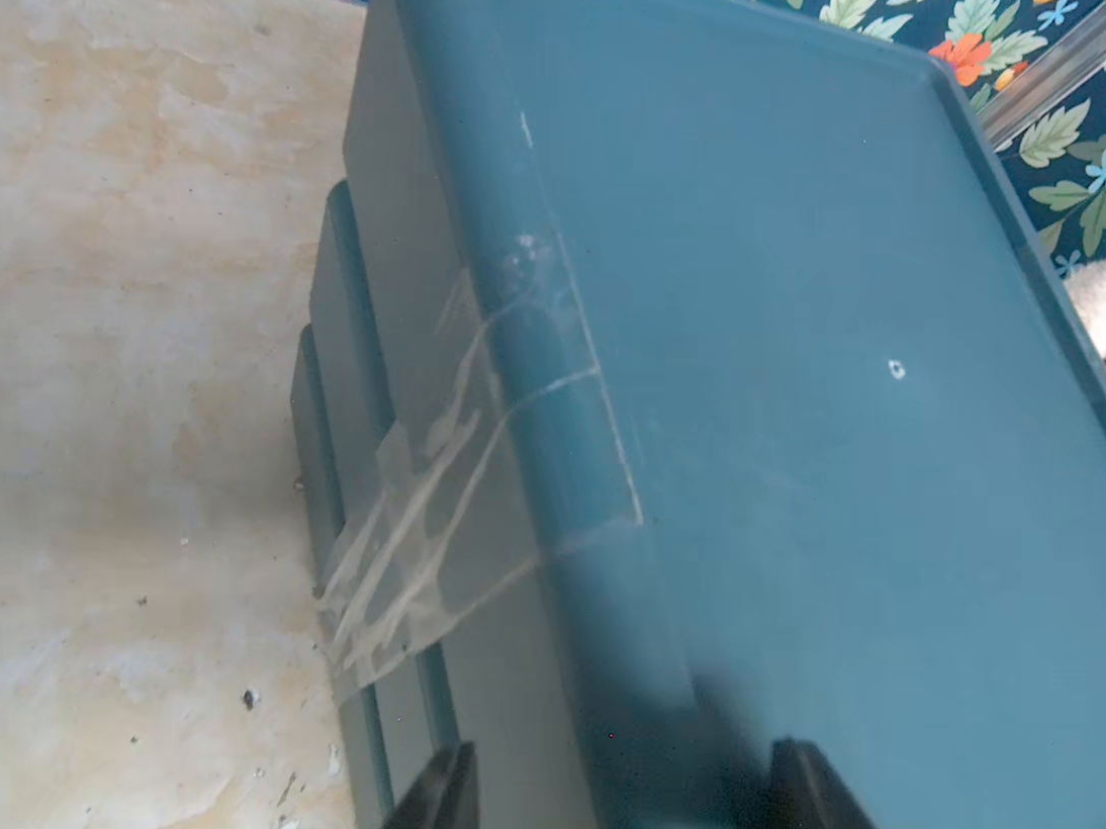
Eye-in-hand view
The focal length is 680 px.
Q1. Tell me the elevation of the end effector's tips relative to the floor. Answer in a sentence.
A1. The tips are 0.215 m up.

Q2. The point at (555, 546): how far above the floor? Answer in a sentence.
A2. Its height is 0.224 m.

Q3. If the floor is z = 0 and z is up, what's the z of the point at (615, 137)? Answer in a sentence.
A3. Its height is 0.223 m.

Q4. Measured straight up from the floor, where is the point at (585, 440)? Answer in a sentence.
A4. Its height is 0.227 m.

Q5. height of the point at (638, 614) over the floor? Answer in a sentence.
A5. Its height is 0.228 m.

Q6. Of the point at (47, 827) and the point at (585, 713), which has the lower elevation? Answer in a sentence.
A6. The point at (47, 827) is lower.

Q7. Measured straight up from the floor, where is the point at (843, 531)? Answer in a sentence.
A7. Its height is 0.221 m.

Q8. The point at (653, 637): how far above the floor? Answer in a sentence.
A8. Its height is 0.228 m.

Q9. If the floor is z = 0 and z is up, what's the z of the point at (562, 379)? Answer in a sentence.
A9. It's 0.226 m up.

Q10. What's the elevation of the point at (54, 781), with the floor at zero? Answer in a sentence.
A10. It's 0.000 m up.

